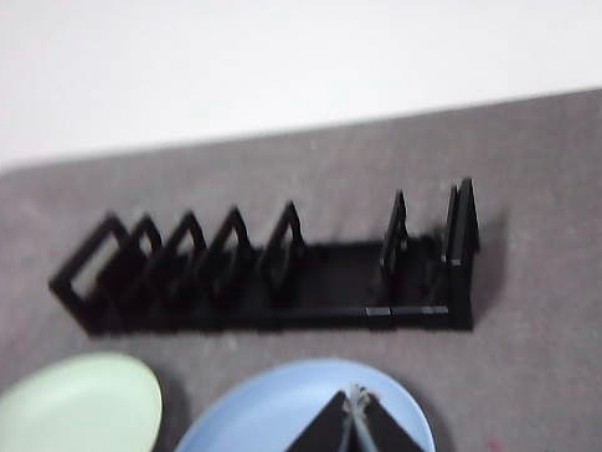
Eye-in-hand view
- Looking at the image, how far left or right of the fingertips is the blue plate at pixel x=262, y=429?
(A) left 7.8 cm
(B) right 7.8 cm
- (A)
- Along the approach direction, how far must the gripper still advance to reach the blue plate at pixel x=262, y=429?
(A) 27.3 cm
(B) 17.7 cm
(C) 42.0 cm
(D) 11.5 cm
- (A)
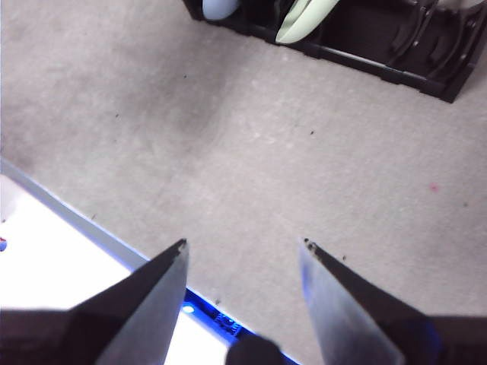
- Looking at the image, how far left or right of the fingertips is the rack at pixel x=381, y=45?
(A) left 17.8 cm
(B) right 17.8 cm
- (B)
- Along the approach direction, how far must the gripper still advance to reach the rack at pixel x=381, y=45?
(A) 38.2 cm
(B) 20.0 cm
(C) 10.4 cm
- (A)
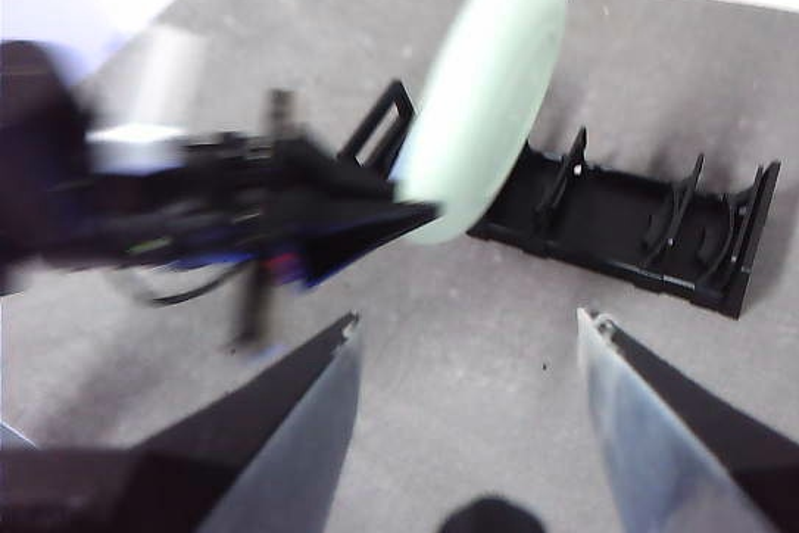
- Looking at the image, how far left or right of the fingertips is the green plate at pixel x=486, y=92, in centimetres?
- right 0.3 cm
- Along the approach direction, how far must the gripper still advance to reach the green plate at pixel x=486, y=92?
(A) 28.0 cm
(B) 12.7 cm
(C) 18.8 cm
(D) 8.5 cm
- (A)
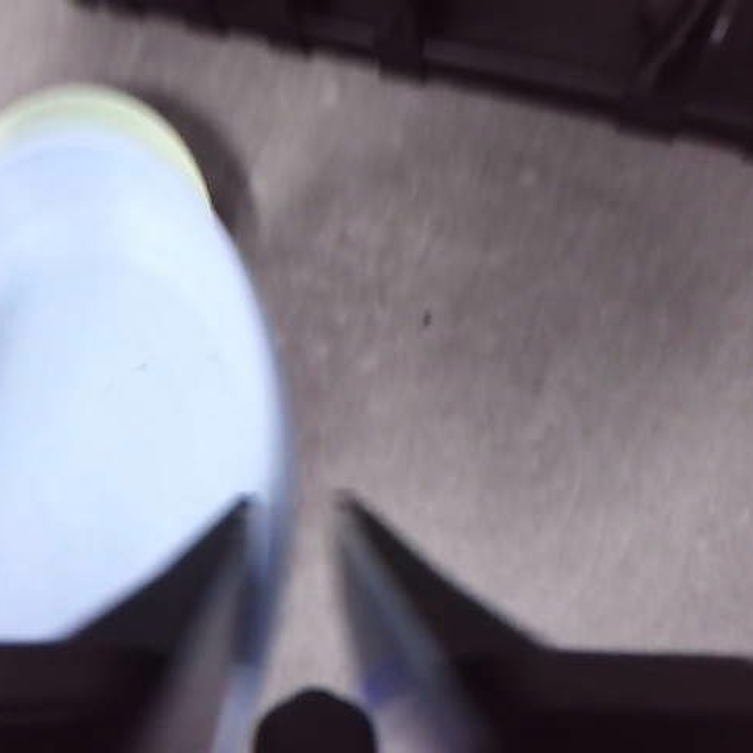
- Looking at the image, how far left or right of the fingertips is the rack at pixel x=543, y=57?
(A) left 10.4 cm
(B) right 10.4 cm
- (B)
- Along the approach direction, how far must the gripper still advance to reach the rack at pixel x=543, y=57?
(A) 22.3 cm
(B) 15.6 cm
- (A)
